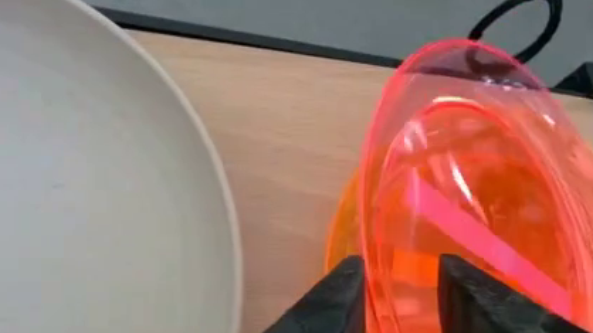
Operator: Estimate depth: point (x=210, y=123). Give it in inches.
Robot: 7.1
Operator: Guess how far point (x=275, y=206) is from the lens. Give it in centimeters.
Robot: 17.3
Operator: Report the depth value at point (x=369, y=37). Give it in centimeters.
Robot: 134.0
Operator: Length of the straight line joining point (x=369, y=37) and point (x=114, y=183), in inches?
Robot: 50.1
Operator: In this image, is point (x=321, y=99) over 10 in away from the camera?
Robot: nope
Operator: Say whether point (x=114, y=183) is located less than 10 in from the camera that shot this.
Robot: yep
